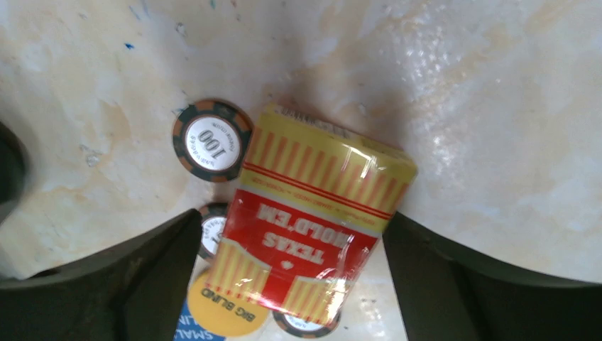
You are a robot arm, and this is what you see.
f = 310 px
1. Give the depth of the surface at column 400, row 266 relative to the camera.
12.2 centimetres
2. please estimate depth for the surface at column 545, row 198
14.0 centimetres
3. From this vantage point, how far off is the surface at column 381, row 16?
12.0 centimetres
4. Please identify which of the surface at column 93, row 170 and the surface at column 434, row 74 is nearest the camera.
the surface at column 434, row 74
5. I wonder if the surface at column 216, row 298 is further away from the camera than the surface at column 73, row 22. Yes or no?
yes
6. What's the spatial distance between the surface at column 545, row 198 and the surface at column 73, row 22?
22.7 centimetres
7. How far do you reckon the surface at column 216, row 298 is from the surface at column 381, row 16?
16.6 centimetres
